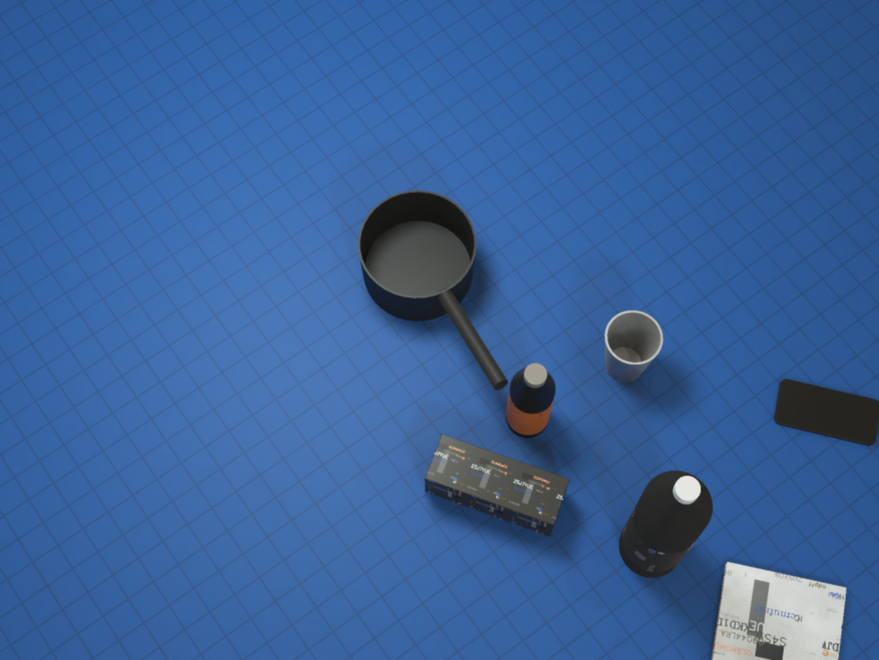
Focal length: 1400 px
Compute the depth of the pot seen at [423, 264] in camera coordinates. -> It's roughly 2.09 metres from the lens.
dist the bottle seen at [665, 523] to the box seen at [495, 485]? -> Roughly 0.28 metres in a straight line.
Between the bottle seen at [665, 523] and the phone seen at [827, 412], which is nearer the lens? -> Closer: the bottle
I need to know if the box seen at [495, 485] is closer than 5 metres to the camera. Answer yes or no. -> Yes.
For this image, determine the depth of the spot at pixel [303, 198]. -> Its depth is about 2.14 metres.
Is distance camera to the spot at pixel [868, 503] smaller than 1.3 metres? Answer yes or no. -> No.
